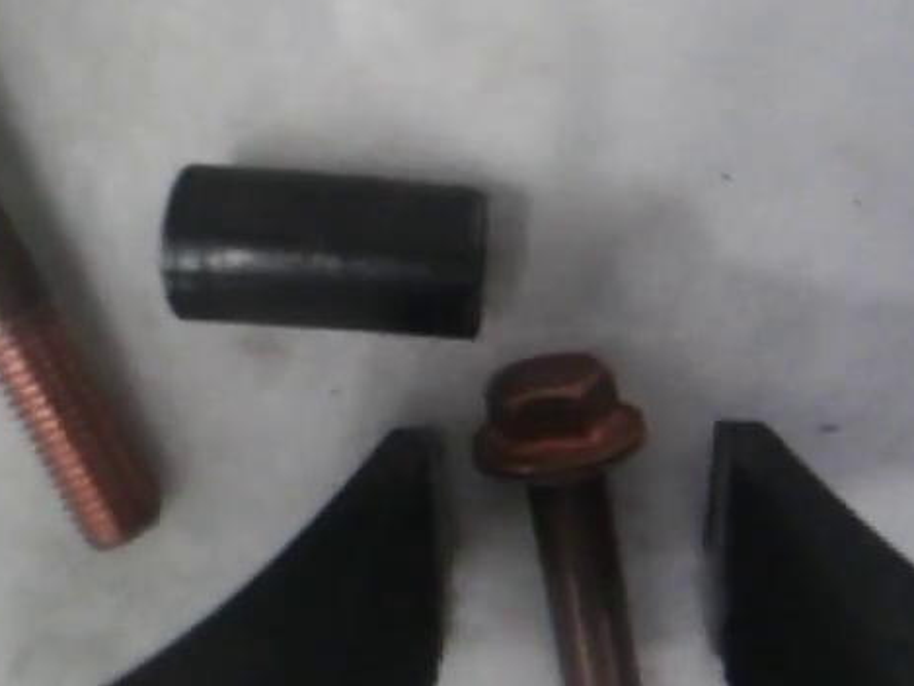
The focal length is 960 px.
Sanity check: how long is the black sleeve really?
3.3 cm.

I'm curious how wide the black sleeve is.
1.6 cm.

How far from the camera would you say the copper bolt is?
11.2 cm.

